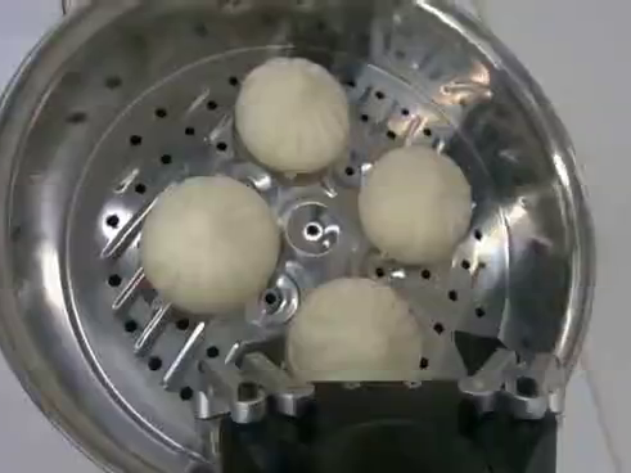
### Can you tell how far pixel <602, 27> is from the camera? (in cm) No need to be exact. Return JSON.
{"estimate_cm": 54}

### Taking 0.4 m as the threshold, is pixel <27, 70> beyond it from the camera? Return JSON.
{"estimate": false}

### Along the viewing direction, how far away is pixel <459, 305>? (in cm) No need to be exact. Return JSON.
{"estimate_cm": 27}

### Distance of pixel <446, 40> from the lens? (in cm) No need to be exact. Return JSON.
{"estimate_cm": 26}

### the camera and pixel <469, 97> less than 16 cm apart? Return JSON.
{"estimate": false}

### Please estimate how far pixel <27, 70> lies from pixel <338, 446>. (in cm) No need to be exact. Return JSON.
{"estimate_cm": 20}

